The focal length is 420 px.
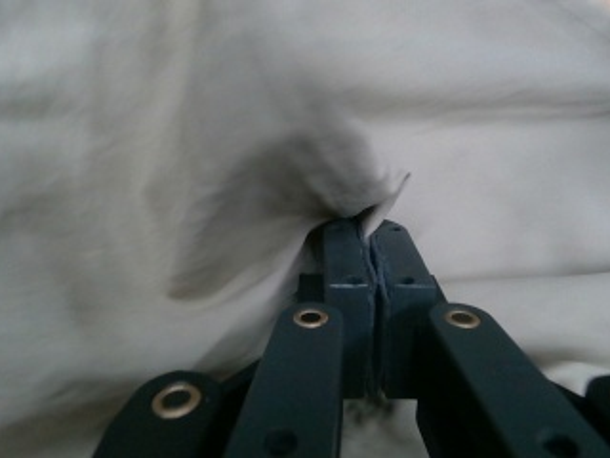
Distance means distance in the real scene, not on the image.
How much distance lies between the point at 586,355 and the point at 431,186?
67 mm

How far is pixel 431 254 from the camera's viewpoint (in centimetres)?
12.4

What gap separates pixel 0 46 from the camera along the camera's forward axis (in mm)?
101

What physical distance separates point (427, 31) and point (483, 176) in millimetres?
54

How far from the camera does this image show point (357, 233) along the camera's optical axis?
4.17 inches

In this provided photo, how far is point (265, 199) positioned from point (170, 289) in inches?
1.27

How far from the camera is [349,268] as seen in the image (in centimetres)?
8.6

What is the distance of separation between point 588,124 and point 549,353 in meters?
0.087

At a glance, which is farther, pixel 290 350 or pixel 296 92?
pixel 296 92

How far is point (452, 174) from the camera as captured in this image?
0.132 m

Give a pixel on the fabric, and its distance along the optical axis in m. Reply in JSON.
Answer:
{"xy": [201, 144], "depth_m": 0.108}

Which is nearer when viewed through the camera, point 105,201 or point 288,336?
point 288,336

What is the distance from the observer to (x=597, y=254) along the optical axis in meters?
0.128

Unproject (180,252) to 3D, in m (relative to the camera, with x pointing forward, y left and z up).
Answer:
(0.100, 0.030, -0.006)

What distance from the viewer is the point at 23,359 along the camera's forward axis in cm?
9.0

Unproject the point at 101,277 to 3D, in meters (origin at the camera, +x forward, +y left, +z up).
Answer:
(0.097, 0.047, -0.011)

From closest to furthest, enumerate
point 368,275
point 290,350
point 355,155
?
1. point 290,350
2. point 368,275
3. point 355,155

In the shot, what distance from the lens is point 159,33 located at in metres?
0.117
